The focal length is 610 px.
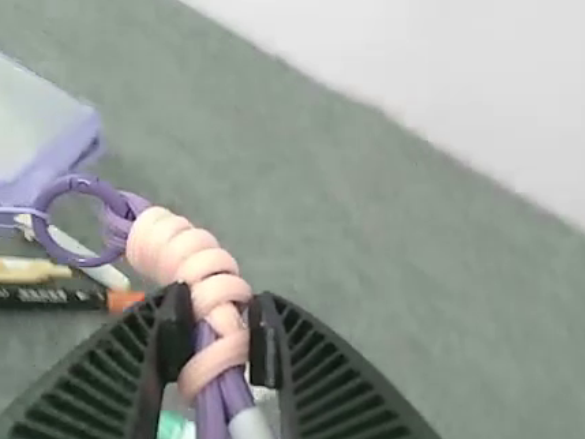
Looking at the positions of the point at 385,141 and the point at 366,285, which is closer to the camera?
the point at 366,285

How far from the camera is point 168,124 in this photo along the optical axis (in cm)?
43.6

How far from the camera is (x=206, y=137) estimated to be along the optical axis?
0.445 meters

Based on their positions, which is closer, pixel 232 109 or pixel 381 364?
pixel 381 364

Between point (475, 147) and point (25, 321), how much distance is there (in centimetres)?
41.3

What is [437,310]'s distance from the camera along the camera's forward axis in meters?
0.452

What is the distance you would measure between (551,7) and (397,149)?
15.7cm

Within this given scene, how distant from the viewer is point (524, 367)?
0.459m

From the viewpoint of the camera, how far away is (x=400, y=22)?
0.502 metres

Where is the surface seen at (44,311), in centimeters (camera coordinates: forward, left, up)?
(33.2, 13.5, -5.0)

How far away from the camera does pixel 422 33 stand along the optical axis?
504 mm

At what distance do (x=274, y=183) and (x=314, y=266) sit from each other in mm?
70

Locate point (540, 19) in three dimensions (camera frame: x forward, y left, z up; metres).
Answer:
(0.475, -0.190, 0.153)

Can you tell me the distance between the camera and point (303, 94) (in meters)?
0.515

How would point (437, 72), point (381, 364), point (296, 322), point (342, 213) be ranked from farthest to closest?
1. point (437, 72)
2. point (342, 213)
3. point (381, 364)
4. point (296, 322)

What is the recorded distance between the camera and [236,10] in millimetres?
521

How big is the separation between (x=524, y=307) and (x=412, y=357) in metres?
0.125

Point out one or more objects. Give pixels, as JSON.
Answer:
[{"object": "pink pull cord", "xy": [182, 255]}]
